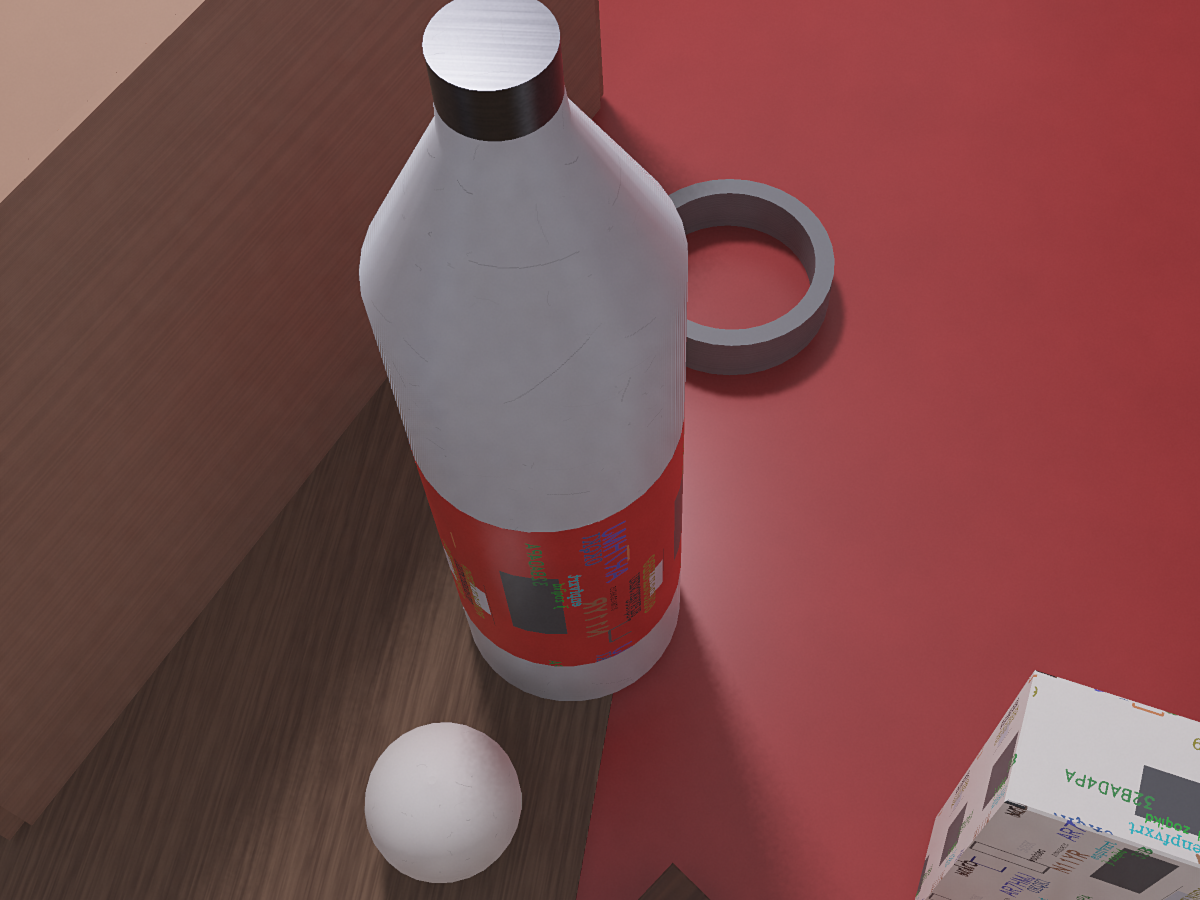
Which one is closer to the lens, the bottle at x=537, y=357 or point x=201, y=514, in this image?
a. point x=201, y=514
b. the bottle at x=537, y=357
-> b
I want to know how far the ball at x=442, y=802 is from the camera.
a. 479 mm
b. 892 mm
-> a
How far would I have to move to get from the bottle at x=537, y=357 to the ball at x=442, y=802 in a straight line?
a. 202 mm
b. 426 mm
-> a
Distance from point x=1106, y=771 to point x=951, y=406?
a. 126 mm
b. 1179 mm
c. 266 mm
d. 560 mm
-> c
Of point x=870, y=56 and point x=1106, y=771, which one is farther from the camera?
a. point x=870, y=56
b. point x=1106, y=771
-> a
